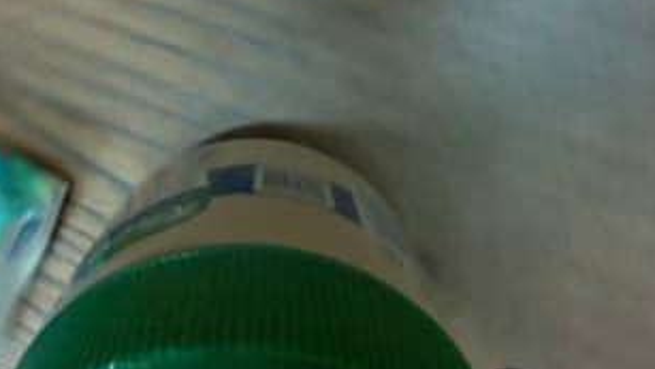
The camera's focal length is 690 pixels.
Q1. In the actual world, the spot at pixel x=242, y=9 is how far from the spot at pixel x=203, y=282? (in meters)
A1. approximately 0.090 meters

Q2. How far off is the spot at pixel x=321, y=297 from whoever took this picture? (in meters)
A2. approximately 0.075 meters

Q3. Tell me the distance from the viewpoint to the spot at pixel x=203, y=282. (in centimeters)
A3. approximately 7.4 centimeters

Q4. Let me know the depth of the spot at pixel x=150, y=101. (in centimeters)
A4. approximately 15.5 centimeters

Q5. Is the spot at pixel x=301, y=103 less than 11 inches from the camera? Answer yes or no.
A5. yes

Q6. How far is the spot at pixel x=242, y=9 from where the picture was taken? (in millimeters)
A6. approximately 150 millimeters

